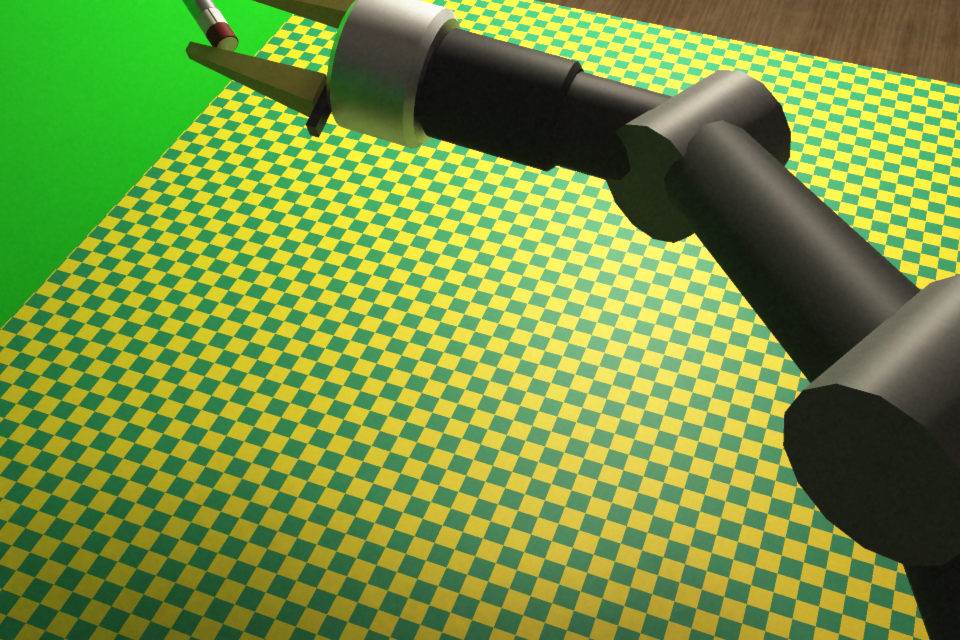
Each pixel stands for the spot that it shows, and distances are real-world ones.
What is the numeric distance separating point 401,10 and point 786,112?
447 millimetres

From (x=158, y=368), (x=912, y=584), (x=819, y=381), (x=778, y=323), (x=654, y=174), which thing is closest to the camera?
(x=819, y=381)

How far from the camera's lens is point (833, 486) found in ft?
1.143

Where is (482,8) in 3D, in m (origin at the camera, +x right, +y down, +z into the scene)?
(0.002, -0.288, 1.014)

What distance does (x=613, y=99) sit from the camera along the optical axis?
0.552 meters

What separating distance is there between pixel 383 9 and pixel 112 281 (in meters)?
0.316

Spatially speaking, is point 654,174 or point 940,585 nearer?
point 940,585

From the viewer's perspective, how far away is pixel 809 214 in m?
0.431

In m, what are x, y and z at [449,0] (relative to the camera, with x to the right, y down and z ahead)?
(-0.028, -0.298, 1.024)

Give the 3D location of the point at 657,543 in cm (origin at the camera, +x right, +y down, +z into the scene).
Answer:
(10.1, 12.7, 62.2)

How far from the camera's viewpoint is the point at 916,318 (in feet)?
1.121

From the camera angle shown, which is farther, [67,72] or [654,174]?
[67,72]

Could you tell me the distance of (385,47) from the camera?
0.560 metres

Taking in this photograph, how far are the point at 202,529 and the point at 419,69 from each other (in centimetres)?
28.7

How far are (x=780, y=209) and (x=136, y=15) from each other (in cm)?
53.4

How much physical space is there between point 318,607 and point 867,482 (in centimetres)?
34.7

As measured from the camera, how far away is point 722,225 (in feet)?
1.524

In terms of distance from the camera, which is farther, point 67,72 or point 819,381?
point 67,72

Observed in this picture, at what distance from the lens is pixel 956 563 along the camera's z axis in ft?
1.118

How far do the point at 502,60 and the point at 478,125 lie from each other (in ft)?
0.115

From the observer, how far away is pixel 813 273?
0.396 m

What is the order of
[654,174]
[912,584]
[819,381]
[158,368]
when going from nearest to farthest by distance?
[819,381] < [912,584] < [654,174] < [158,368]

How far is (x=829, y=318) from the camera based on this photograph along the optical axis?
37.6cm
